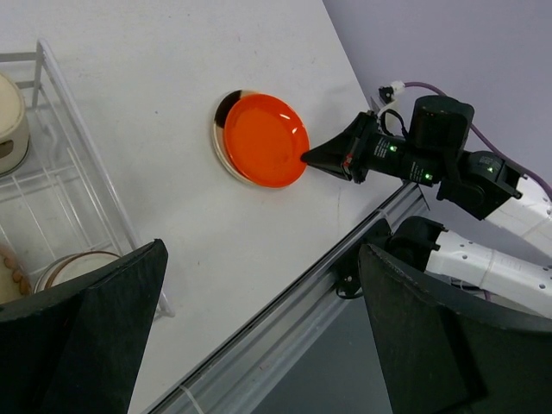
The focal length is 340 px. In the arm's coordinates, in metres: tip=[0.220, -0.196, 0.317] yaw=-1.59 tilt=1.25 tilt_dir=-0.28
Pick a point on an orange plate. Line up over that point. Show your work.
Orange plate: pixel (265, 133)
Where the gripper would land: (106, 281)
Error right in the image: about 0.205 m
Error up in the image: about 0.251 m
Image right, in the arm's axes = (cos(yaw), sin(yaw)) = (cos(-1.59), sin(-1.59)) = (-0.019, -1.000)
Image up, in the arm's axes = (-sin(yaw), cos(yaw)) = (1.000, -0.019)
Move = error right * image right + error up * image up = 0.205 * (-0.019, -1.000) + 0.251 * (1.000, -0.019) = (0.247, -0.210) m
Goal = tip + move = (0.220, -0.196) + (0.247, -0.210) = (0.467, -0.406) m
Length of the move = sqrt(0.247^2 + (-0.210)^2) = 0.324 m
Lined up to begin with (within 0.02 m)? 0.324 >= 0.02, so no
